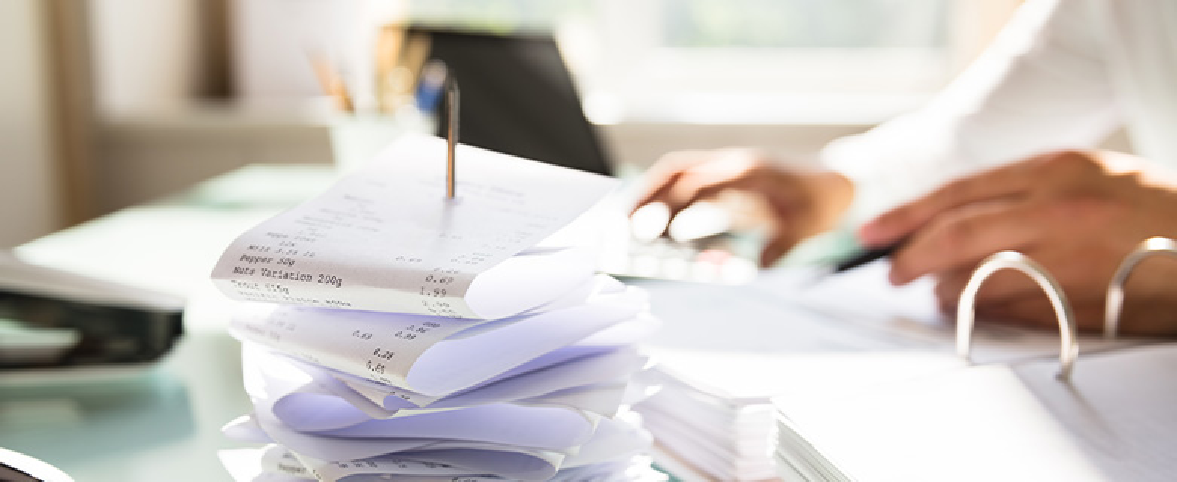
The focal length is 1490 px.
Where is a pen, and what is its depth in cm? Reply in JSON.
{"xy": [867, 256], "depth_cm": 66.4}
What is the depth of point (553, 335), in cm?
44.7
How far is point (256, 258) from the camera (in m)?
0.441
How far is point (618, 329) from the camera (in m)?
0.463
